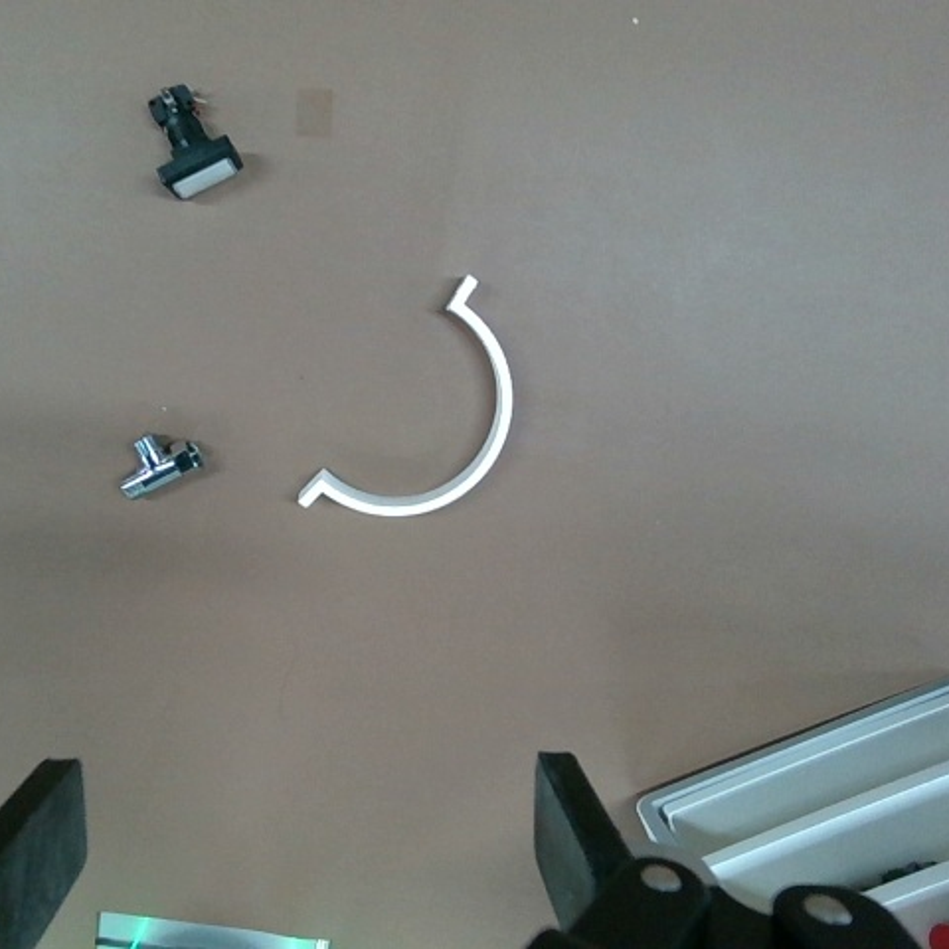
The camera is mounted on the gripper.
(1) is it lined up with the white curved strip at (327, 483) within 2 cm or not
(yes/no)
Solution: No.
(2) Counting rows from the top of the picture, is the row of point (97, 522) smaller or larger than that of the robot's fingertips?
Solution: Smaller.
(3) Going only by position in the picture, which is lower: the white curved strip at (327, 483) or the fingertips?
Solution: The fingertips.
